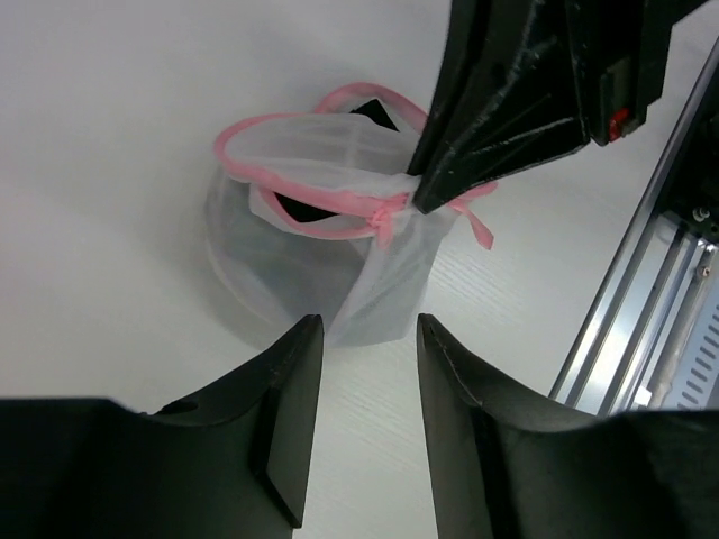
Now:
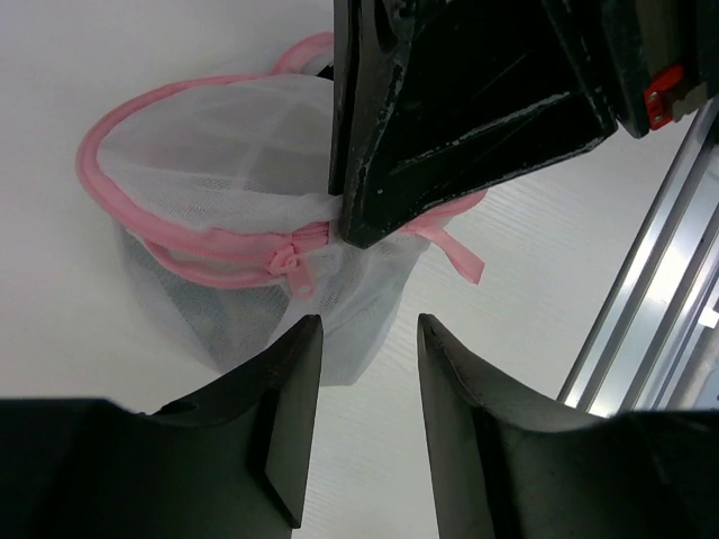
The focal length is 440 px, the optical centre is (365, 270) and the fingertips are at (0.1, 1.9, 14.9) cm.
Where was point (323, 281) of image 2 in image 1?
[393, 239]
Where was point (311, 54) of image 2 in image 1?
[344, 98]
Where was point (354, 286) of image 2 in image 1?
[404, 251]
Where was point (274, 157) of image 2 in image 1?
[365, 155]
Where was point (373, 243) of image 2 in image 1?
[432, 210]
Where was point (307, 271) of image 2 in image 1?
[390, 227]
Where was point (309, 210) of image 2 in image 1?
[399, 184]
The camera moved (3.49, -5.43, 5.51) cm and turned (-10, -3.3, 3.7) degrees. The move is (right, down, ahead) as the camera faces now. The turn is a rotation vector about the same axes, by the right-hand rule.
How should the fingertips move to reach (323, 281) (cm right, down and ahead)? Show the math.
In image 1: (393, 239)
Lens distortion: small
With the camera's turn undone = (393, 239) rotated by (10, 3.3, -3.7) degrees = (415, 157)
Shift in y = 157 - 281 = -124 px
Pixels from centre = 157 - 270 = -113 px
Depth = (focal length * move down - pixels from centre * move ahead) / shift = (440 * (-5.43) - (-113) * 5.51) / (-124) = (-2389.2 - (-622.63)) / (-124) = -1766.57 / (-124) = 14.2 cm
Right of the camera = (x - centre x) * depth / focal length = (323 - 365) * 14.2 / 440 = -1.4 cm
Down from the camera = (y - centre y) * depth / focal length = (281 - 270) * 14.2 / 440 = 0.4 cm
From the fingertips = (right, down, depth) - fingertips = (-1.4, 0.4, 14.2) - (0.1, 1.9, 14.9) = (-1.5, -1.5, -0.7) cm
Between the fingers? maybe
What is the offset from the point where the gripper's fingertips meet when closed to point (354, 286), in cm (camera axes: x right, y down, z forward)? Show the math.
In image 1: (404, 251)
Lens distortion: small
With the camera's turn undone = (404, 251) rotated by (10, 3.3, -3.7) degrees = (427, 169)
Shift in y = 169 - 286 = -117 px
Pixels from centre = 169 - 270 = -101 px
Depth = (focal length * move down - pixels from centre * move ahead) / shift = (440 * (-5.43) - (-101) * 5.51) / (-117) = (-2389.2 - (-556.51)) / (-117) = -1832.69 / (-117) = 15.7 cm
Right of the camera = (x - centre x) * depth / focal length = (354 - 365) * 15.7 / 440 = -0.4 cm
Down from the camera = (y - centre y) * depth / focal length = (286 - 270) * 15.7 / 440 = 0.6 cm
From the fingertips = (right, down, depth) - fingertips = (-0.4, 0.6, 15.7) - (0.1, 1.9, 14.9) = (-0.5, -1.3, 0.8) cm
Between the fingers? maybe
